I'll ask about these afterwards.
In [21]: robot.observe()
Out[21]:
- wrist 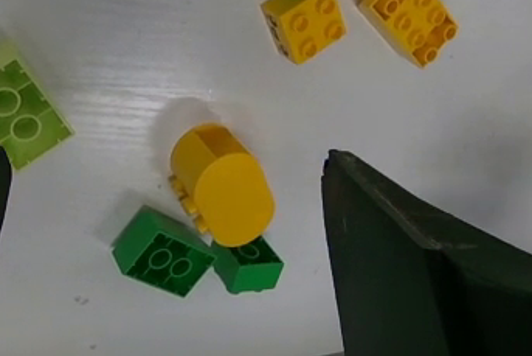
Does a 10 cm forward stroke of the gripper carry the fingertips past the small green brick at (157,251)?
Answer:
yep
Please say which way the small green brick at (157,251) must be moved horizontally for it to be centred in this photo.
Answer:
right
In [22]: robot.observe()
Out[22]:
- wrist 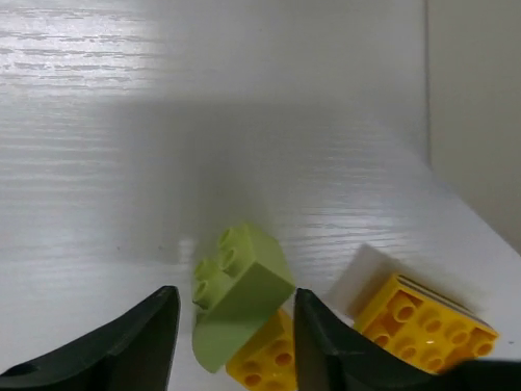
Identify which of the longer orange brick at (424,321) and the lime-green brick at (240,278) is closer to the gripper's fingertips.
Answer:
the lime-green brick
